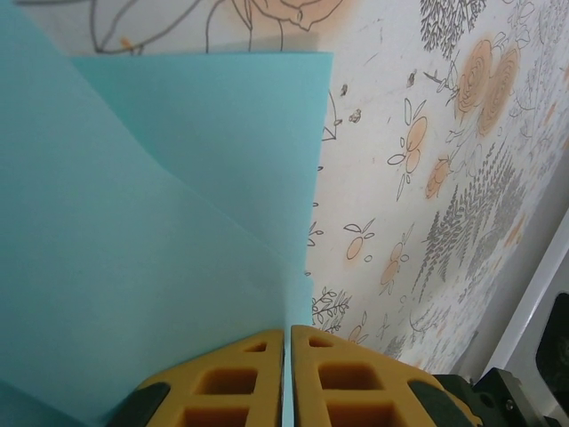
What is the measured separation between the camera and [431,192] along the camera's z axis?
0.481 ft

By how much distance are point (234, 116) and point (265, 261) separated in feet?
0.110

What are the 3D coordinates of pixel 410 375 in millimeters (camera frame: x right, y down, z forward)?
(24, 30, 64)

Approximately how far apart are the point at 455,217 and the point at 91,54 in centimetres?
19.5

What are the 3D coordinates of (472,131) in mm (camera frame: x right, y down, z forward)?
(85, -37, 155)

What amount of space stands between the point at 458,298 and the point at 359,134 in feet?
0.930

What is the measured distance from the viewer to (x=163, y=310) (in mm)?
62

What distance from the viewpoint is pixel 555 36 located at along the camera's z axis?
7.72 inches

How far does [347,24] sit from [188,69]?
0.037 meters

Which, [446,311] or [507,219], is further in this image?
[507,219]

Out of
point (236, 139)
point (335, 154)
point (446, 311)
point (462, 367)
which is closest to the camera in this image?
point (236, 139)

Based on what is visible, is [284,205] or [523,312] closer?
[284,205]

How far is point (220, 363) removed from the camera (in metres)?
0.072

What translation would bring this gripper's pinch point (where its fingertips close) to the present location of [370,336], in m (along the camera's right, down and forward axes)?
(0.040, 0.023, 0.071)

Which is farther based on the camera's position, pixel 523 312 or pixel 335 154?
pixel 523 312

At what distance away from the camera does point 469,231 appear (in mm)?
238

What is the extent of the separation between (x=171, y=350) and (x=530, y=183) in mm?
419

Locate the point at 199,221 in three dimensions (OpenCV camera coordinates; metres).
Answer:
(-0.014, 0.001, 0.061)

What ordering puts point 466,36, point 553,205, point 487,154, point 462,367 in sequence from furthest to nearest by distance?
point 462,367
point 553,205
point 487,154
point 466,36

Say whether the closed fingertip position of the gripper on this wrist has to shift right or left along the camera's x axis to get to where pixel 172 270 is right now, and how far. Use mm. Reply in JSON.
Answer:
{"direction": "left", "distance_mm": 21}

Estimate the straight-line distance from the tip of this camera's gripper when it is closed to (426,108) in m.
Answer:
0.084

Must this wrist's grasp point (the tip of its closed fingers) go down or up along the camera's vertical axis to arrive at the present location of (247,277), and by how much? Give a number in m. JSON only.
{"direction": "up", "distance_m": 0.021}

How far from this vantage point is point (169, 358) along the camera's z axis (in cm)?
6.7

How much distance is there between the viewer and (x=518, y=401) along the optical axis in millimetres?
144

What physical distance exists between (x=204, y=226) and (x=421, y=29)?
0.077 metres

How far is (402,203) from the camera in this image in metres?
0.128

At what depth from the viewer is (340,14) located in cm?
6.7
